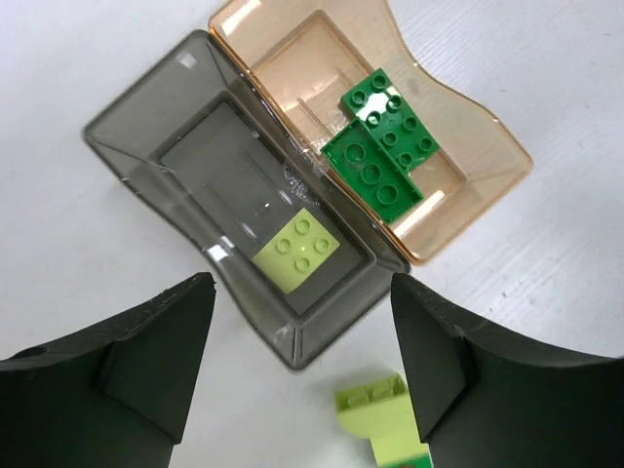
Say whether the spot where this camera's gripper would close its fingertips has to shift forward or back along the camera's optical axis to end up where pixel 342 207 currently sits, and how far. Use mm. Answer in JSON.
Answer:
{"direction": "forward", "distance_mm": 67}

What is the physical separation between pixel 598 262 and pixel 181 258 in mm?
282

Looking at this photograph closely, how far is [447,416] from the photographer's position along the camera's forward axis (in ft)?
0.290

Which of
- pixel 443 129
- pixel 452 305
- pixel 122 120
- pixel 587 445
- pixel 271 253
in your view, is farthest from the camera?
pixel 443 129

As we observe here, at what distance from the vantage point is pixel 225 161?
249 millimetres

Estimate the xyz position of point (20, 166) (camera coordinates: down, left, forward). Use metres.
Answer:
(-0.048, 0.192, 0.246)

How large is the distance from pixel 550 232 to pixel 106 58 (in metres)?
0.317

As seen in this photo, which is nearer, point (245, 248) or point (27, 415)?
point (27, 415)

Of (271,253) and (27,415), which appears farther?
(271,253)

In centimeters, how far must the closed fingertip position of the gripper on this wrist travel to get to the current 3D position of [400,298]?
3.9

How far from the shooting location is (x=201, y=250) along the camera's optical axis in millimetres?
210

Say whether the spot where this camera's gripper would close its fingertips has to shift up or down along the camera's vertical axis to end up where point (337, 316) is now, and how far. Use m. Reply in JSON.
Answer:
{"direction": "down", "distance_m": 0.025}

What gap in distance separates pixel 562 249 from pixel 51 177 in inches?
13.55

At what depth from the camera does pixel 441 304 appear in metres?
0.106

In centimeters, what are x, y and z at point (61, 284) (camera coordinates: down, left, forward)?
(2.9, 16.7, 24.9)

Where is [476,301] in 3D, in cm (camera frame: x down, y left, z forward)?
(4.2, -10.9, 25.7)

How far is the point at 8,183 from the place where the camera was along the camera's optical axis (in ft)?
0.808

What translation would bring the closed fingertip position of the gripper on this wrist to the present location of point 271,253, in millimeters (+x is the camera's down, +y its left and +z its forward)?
(-8, 20, 82)

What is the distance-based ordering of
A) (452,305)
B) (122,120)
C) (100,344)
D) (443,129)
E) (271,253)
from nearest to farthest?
(100,344)
(452,305)
(122,120)
(271,253)
(443,129)

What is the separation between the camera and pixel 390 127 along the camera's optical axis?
0.238m

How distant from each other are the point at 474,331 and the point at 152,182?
0.216 m

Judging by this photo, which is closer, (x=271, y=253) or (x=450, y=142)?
(x=271, y=253)

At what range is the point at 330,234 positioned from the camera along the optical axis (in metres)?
0.231

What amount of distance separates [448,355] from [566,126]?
0.795ft

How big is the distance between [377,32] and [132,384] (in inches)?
9.86

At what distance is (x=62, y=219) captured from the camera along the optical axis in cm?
24.8

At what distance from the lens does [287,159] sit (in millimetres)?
247
